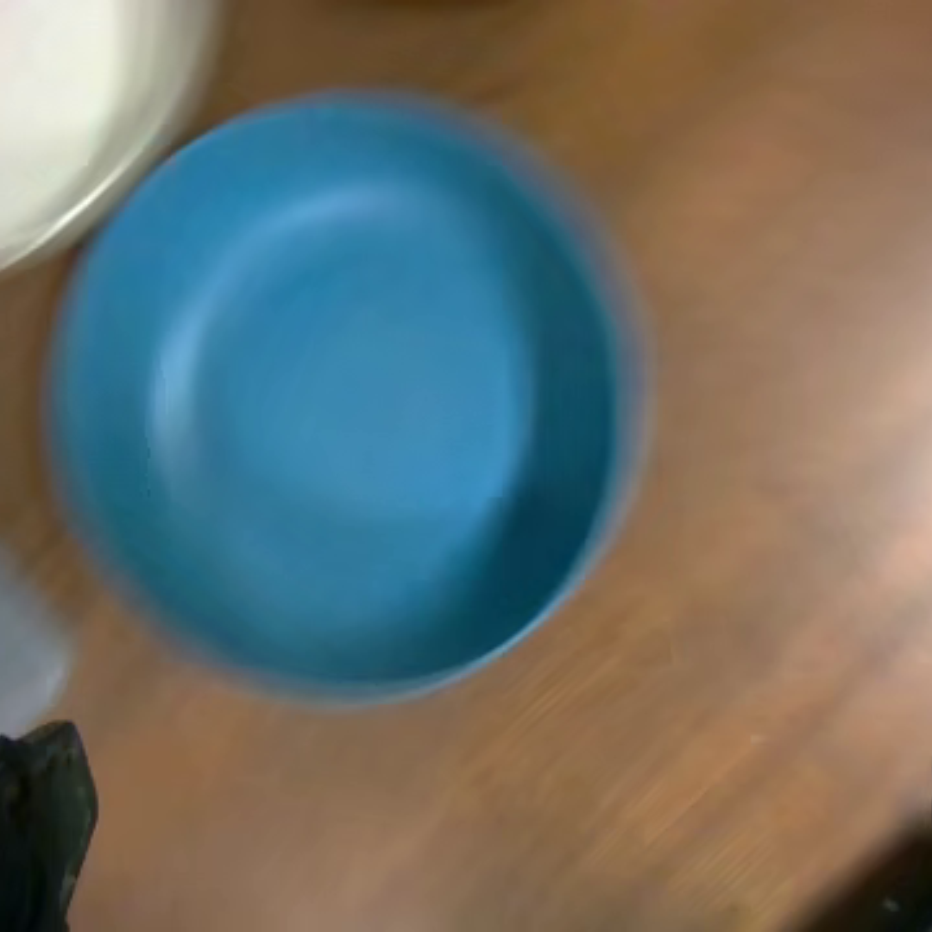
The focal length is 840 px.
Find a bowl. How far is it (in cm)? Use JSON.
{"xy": [350, 387], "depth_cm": 32.6}
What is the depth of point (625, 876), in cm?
32.3
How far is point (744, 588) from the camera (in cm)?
31.2
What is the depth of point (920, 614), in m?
0.305
